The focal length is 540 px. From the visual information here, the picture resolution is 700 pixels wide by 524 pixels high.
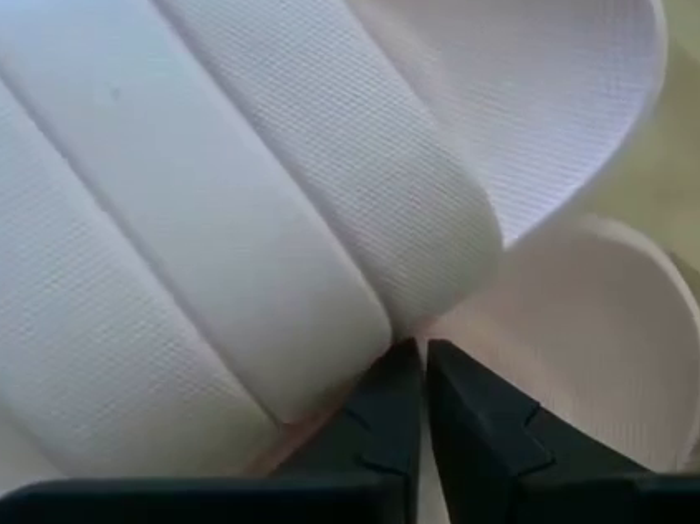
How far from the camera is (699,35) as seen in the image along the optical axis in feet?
0.927

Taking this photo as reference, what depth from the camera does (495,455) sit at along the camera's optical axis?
61 mm

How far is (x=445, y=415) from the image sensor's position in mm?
83

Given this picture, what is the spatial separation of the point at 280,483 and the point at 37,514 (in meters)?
0.016

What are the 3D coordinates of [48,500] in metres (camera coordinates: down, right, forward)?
(0.015, -0.019, 0.035)

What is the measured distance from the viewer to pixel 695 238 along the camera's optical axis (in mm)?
304

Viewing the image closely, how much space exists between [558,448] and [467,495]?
0.019 m

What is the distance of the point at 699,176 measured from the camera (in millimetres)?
297

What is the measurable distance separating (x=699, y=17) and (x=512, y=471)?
323mm

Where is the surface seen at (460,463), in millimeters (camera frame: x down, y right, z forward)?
(29, 16, 77)

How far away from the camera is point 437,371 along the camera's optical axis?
0.292 feet

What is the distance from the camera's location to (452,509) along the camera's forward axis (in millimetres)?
83

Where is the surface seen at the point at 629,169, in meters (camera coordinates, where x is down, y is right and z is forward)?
(-0.052, 0.158, 0.294)

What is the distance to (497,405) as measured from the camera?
73 millimetres

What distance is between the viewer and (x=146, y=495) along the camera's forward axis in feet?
0.116
